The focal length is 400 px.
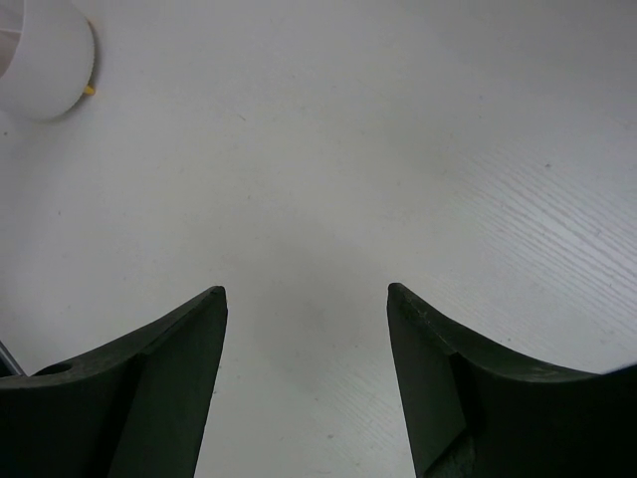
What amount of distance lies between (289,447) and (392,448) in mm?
98

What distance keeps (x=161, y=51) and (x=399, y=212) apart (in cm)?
32.3

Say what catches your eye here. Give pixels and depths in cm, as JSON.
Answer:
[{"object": "white container", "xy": [40, 55], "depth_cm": 39.4}]

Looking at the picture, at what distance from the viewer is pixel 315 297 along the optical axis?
1.189ft

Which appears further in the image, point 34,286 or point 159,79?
point 34,286

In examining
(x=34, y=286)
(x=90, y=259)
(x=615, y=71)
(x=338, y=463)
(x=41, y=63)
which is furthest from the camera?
(x=34, y=286)

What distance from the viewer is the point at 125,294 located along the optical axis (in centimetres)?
44.2

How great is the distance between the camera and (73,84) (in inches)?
17.28

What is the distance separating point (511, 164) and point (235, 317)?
0.284 meters

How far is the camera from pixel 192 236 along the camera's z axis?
41.2 cm

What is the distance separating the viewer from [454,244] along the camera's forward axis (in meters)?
0.322

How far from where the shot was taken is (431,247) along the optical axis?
0.328 m

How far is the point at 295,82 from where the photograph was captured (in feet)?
1.235

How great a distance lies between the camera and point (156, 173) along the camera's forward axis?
0.431 m

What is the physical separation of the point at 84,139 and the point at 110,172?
0.205 feet

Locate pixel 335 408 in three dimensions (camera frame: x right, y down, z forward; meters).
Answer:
(0.014, 0.150, 0.352)

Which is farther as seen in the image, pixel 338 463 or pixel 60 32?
pixel 60 32

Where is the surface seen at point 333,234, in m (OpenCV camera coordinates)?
(0.012, -0.007, 0.358)
